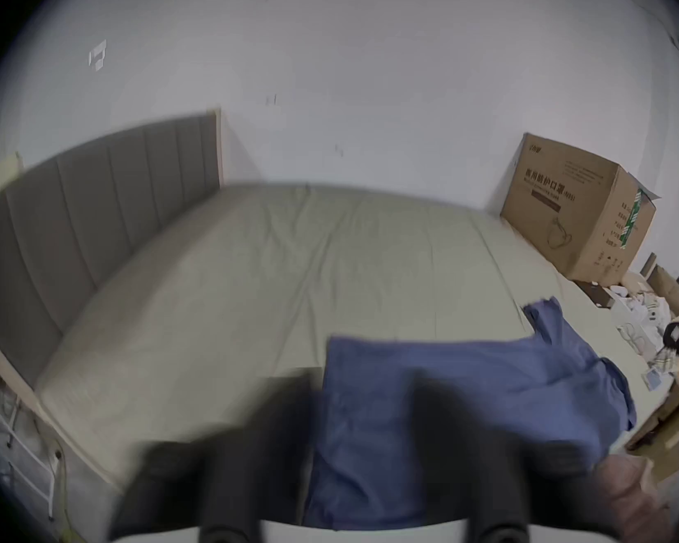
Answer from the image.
Q: Along the viewing direction, how far away is the spot at pixel [189, 408]?
1: 0.128 m
2: 0.392 m
3: 0.224 m
4: 0.686 m
A: 3: 0.224 m
Q: Taking 0.1 m as the threshold, is the spot at pixel [239, 383] beyond it from the camera?
1: Yes
2: No
A: 1: Yes
Q: How far is the spot at pixel [275, 179] located from the spot at pixel [548, 311]?
1: 1.192 m
2: 0.780 m
A: 1: 1.192 m
Q: Work out how far the spot at pixel [195, 279] is from the spot at pixel [239, 383].
1: 0.489 m
2: 0.257 m
A: 2: 0.257 m
Q: what depth is the spot at pixel [375, 159] at
1: 1.001 m
2: 0.629 m
A: 1: 1.001 m
Q: Does the spot at pixel [397, 97] appear closer to the camera than the spot at pixel [548, 311] in this picture?
1: No
2: Yes
A: 1: No
